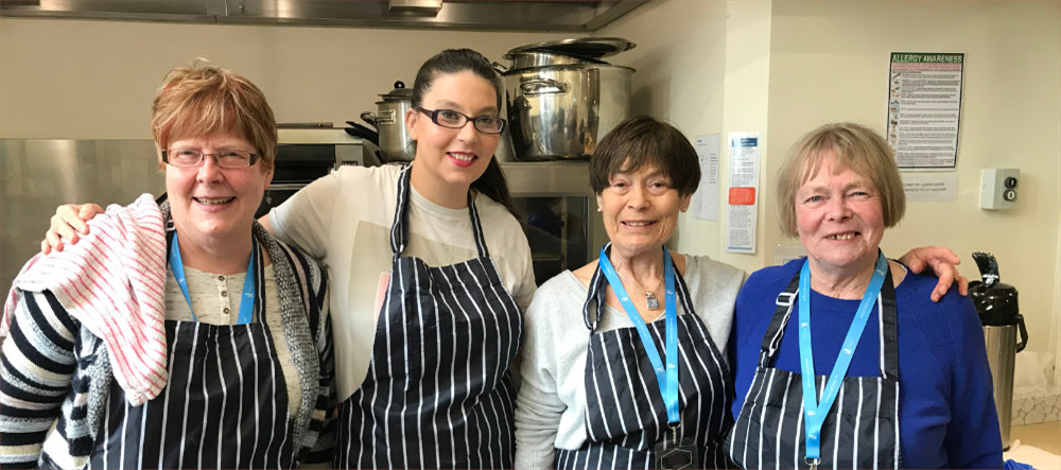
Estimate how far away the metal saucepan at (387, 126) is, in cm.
204.3
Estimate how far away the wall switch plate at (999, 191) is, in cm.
180.5
